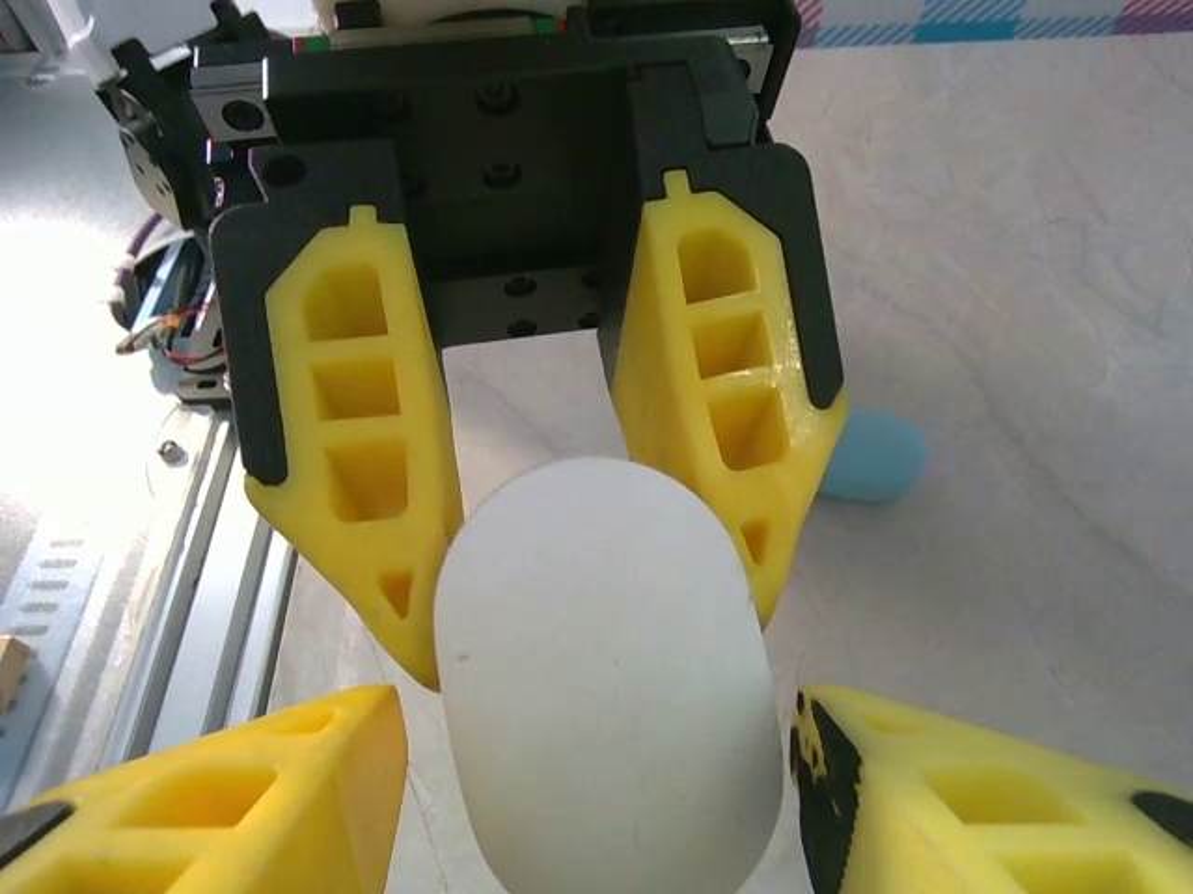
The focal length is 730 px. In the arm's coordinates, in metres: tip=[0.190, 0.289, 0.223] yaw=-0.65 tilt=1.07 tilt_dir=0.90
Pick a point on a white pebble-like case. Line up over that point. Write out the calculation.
White pebble-like case: pixel (606, 675)
Spot straight below the gripper: (599, 725)
Gap right in the image ≈ 0.001 m
Gap up in the image ≈ 0.002 m
Image right, in the arm's axes = (cos(yaw), sin(yaw)) = (cos(-0.65), sin(-0.65)) = (0.796, -0.605)
Image up, in the arm's axes = (-sin(yaw), cos(yaw)) = (0.605, 0.796)
Move = gap right × image right + gap up × image up = 0.001 × (0.796, -0.605) + 0.002 × (0.605, 0.796) = (0.002, 0.001) m
Target = tip + move = (0.190, 0.289) + (0.002, 0.001) = (0.192, 0.290) m
Length of the move = √(0.002² + 0.001²) = 0.002 m
Lined up to begin with (within 0.02 m)? 0.002 < 0.02, so yes
